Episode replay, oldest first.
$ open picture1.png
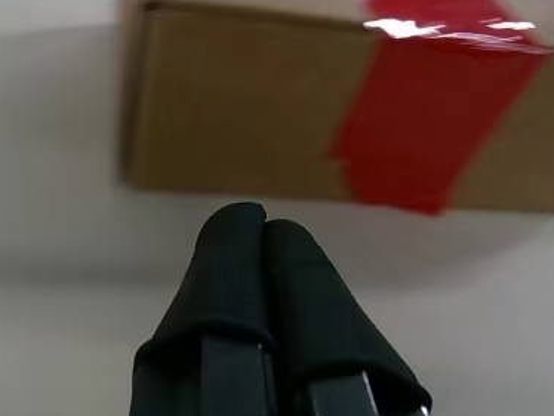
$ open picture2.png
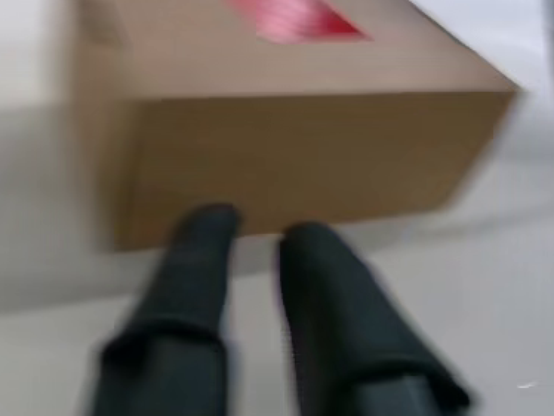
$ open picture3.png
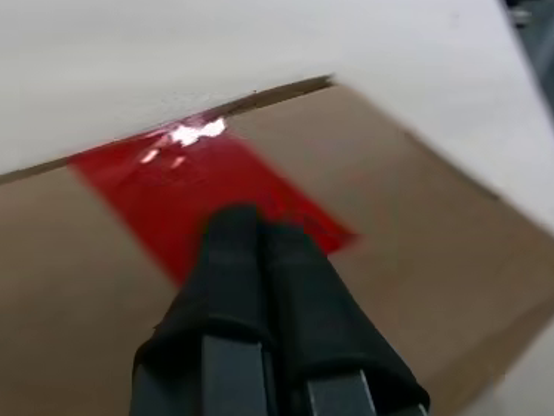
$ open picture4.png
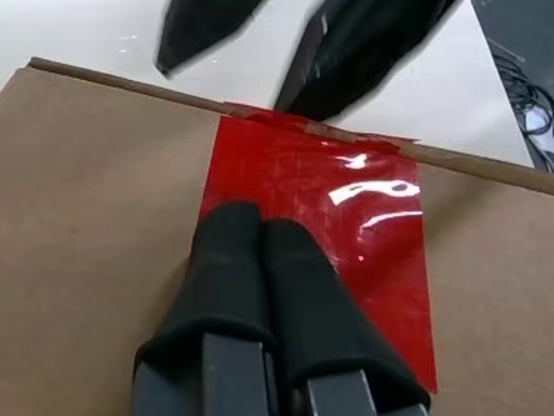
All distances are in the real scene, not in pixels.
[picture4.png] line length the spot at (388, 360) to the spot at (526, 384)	5.2cm
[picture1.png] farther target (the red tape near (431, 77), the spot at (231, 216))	The red tape near (431, 77)
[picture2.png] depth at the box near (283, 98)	17.2cm
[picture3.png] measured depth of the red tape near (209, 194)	13.6cm
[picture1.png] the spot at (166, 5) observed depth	12.7cm
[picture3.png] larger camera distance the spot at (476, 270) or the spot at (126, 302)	The spot at (476, 270)
